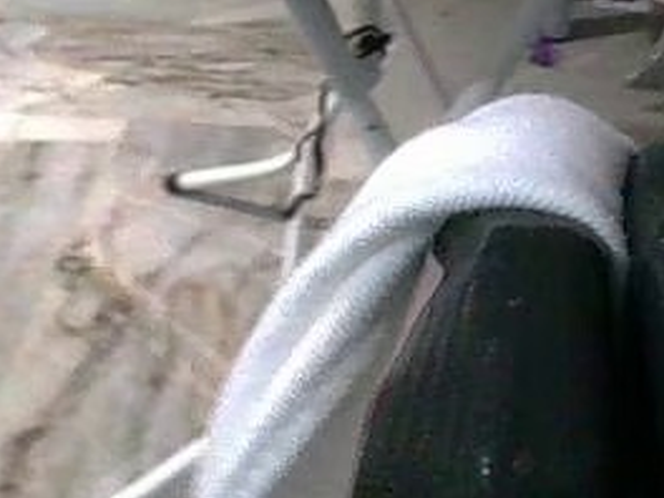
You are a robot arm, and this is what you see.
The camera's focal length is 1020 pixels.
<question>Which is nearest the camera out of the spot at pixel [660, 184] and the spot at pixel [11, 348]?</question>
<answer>spot at pixel [660, 184]</answer>
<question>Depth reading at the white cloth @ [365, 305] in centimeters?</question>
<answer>8.6</answer>
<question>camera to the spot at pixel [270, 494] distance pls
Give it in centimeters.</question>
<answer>8.8</answer>
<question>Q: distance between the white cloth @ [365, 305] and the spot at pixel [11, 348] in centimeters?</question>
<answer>115.6</answer>
